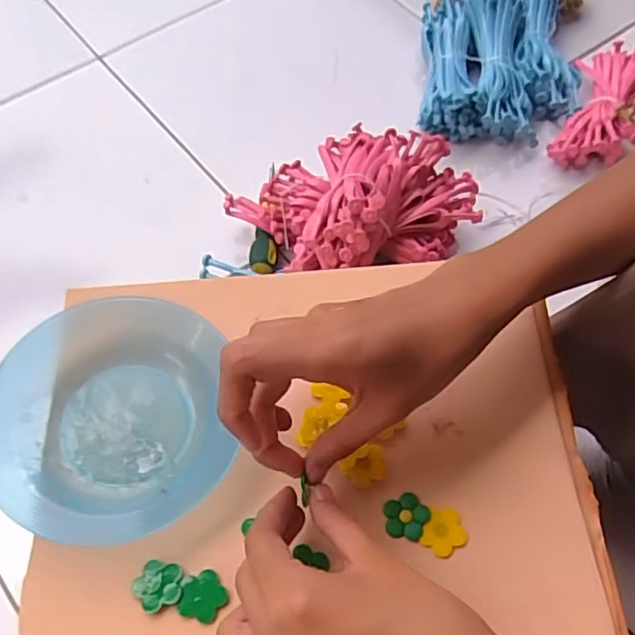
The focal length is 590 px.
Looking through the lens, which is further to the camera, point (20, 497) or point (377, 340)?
point (20, 497)

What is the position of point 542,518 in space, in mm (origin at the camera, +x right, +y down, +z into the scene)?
(118, 105, 291)

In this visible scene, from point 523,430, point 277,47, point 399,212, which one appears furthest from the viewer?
point 277,47

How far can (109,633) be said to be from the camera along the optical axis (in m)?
0.265

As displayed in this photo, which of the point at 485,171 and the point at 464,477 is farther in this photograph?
the point at 485,171

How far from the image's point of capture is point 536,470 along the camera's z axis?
0.302m

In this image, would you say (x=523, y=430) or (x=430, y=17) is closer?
(x=523, y=430)

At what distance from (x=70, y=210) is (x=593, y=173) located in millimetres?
629

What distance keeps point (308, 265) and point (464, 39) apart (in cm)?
38.7

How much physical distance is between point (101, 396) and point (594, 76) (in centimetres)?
73.3

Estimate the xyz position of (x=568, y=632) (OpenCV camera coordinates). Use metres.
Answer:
(0.121, 0.151, 0.261)

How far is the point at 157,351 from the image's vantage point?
1.078 feet

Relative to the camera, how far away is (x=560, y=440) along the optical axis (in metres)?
0.307

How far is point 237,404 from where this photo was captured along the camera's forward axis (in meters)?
0.233

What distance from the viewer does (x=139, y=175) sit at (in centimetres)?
73.0

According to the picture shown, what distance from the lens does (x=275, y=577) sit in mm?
210

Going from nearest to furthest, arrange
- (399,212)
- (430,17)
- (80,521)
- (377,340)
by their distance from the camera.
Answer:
(377,340)
(80,521)
(399,212)
(430,17)

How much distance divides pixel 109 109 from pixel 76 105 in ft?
0.127

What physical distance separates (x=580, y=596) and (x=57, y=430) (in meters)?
0.280

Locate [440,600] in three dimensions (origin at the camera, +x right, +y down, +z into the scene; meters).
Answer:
(0.045, 0.105, 0.205)

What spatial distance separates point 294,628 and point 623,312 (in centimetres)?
23.9

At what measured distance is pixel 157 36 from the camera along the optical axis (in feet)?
2.819

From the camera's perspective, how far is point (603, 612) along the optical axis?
264 mm
